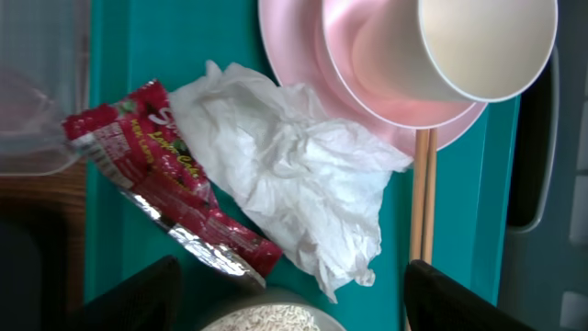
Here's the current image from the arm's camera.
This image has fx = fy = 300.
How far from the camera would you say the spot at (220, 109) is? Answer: Close to 15.4 centimetres.
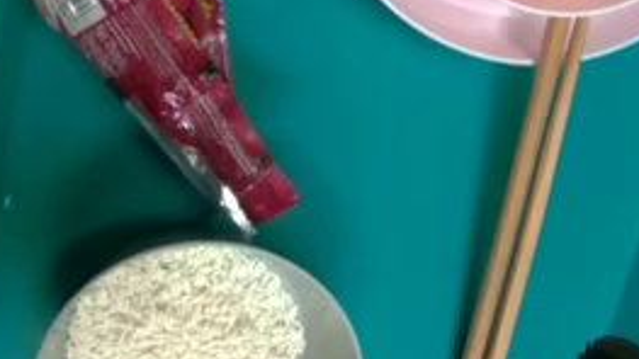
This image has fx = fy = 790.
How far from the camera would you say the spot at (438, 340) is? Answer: Close to 36.2 centimetres.
